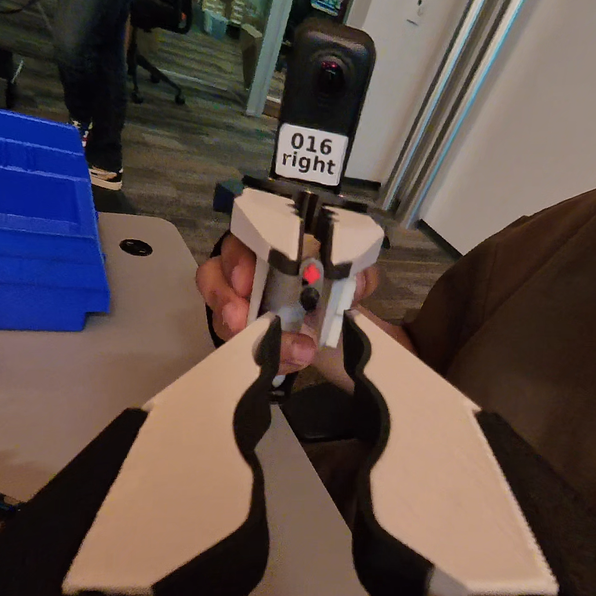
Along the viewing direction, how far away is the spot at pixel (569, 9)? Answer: about 247.2 cm
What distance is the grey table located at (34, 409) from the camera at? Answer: about 34.0 cm
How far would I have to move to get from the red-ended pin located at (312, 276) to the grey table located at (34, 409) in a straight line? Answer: about 28.8 cm
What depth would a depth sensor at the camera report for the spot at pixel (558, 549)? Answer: about 6.2 cm
